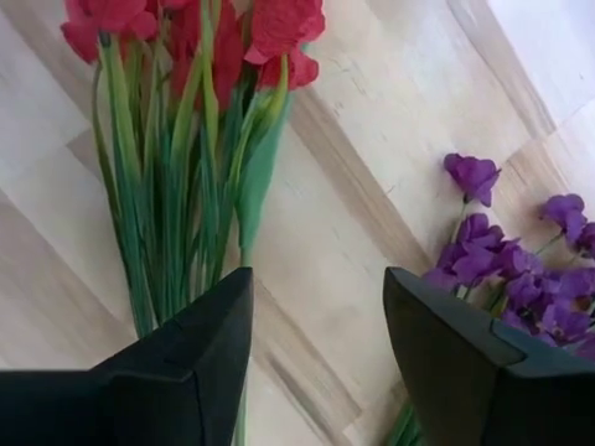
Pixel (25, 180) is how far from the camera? Maybe 15.8 cm.
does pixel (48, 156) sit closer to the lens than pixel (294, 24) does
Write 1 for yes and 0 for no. 0
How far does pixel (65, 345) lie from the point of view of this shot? Looks like 16.7 cm.
